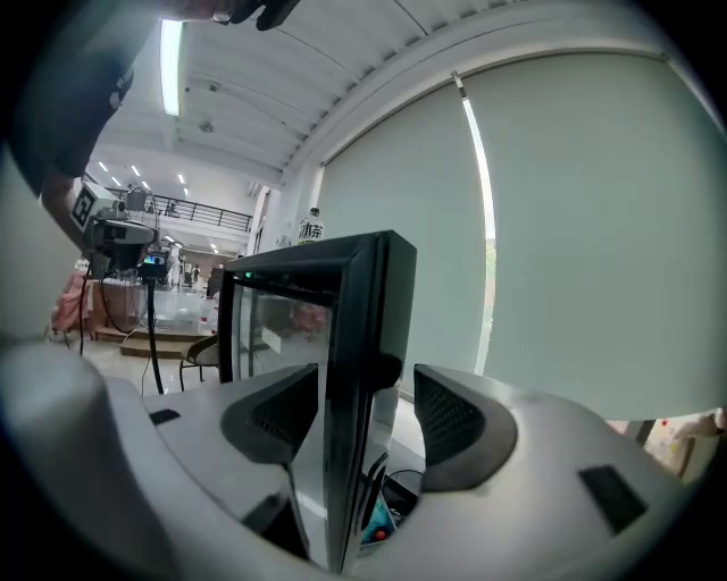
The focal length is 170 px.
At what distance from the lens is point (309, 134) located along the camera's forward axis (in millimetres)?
1742

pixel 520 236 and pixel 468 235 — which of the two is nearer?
pixel 520 236

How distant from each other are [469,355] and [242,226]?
7468mm

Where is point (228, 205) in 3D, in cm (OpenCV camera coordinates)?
(-514.4, -292.0, 506.6)

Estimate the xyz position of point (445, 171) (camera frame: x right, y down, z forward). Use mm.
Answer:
(432, -616, 796)

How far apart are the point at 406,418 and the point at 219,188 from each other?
26.510ft

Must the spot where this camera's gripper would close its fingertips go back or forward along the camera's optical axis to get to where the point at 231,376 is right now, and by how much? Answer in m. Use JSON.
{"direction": "forward", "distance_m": 0.161}

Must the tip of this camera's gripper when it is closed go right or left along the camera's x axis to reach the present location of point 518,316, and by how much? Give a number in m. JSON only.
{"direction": "right", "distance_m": 0.589}

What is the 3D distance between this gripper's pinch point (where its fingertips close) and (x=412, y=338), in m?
0.840

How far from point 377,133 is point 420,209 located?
1019mm

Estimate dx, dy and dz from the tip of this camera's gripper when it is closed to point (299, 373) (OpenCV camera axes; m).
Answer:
(-0.033, 0.000, -0.016)

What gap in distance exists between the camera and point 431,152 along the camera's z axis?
0.865 m

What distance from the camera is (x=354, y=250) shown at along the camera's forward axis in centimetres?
9.7

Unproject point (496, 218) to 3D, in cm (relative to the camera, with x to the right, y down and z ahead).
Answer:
(56.0, -28.4, 61.1)

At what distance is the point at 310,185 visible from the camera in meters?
1.893

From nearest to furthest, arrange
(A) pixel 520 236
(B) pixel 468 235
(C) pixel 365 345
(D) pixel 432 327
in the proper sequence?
(C) pixel 365 345 → (A) pixel 520 236 → (B) pixel 468 235 → (D) pixel 432 327

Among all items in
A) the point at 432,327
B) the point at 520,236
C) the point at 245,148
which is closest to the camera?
the point at 520,236

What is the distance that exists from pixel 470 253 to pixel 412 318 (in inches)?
17.02

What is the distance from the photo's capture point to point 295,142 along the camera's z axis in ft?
6.179

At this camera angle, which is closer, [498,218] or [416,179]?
[498,218]

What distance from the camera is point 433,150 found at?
0.853m

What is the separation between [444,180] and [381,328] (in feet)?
3.307

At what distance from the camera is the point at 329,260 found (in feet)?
0.343

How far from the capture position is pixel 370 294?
0.090m

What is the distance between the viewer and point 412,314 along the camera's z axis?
0.890 meters

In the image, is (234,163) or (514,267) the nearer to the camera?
(514,267)

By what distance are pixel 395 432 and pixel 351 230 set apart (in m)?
1.369
